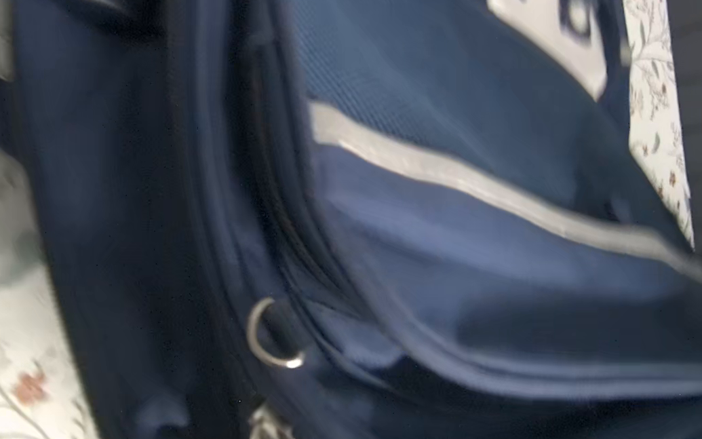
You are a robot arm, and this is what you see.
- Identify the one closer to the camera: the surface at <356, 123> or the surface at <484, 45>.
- the surface at <356, 123>
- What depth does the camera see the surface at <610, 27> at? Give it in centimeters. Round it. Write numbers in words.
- thirty-two centimetres
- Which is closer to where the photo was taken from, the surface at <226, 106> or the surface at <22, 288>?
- the surface at <226, 106>
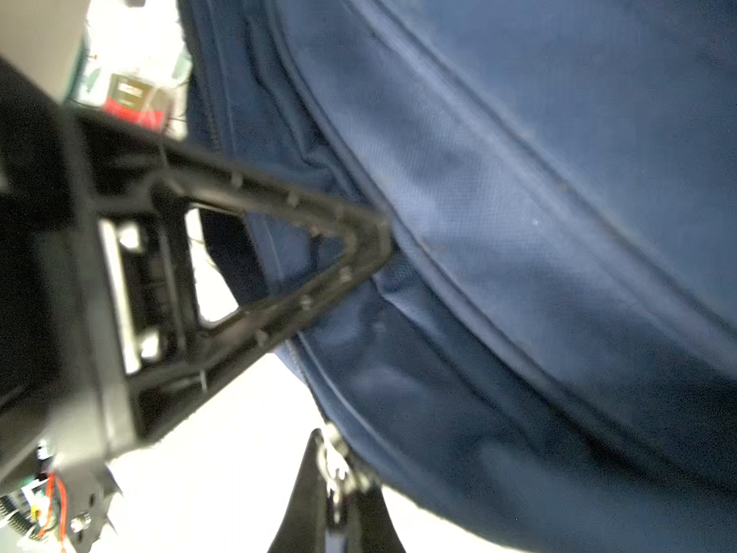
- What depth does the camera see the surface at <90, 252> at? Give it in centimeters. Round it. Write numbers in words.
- six centimetres
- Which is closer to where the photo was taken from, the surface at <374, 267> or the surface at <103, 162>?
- the surface at <103, 162>
